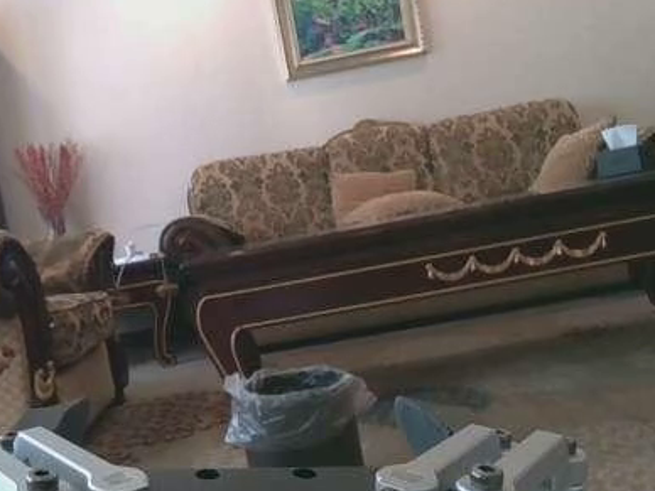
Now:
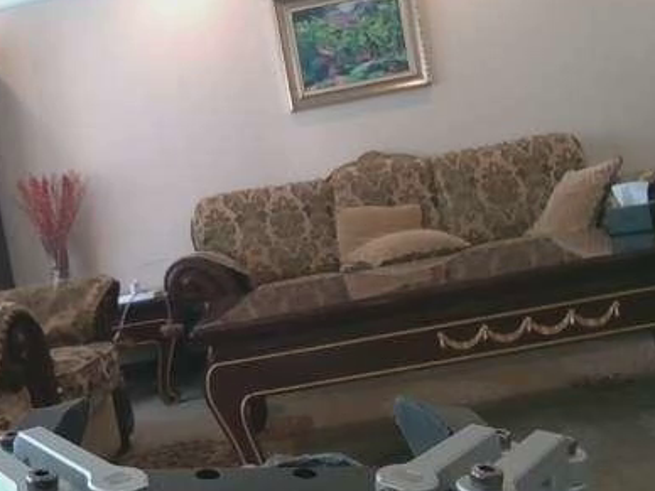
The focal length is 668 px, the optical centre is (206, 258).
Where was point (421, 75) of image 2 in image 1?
[416, 43]
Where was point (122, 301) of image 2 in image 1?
[117, 262]
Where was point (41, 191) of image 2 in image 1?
[38, 160]
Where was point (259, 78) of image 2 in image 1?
[255, 48]
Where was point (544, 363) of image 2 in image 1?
[537, 318]
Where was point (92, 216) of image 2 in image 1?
[89, 186]
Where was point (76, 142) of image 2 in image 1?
[74, 112]
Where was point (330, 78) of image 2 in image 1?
[326, 47]
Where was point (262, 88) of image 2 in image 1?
[258, 58]
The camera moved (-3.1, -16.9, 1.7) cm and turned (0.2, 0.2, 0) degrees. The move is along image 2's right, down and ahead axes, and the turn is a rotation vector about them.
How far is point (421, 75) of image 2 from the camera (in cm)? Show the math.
In image 1: (416, 43)
Lens distortion: small
With the camera's turn undone = (416, 43) rotated by (-0.2, -0.2, 0) degrees = (413, 46)
Disparity in y = 46 - 75 = -29 px
Pixels from centre = 46 - 258 = -212 px
Depth = (focal length · move down - pixels from centre · move ahead) / disparity = (668 · (-16.9) - (-212) · 1.7) / (-29) = (-11289.2 - (-360.4)) / (-29) = -10928.8 / (-29) = 376.9 cm
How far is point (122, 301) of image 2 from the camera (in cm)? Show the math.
In image 1: (117, 262)
Lens distortion: small
With the camera's turn undone = (117, 262) rotated by (-0.2, -0.2, 0) degrees = (115, 264)
Disparity in y = 264 - 301 = -37 px
Pixels from centre = 264 - 258 = 6 px
Depth = (focal length · move down - pixels from centre · move ahead) / disparity = (668 · (-16.9) - 6 · 1.7) / (-37) = (-11289.2 - 10.2) / (-37) = -11299.4 / (-37) = 305.4 cm
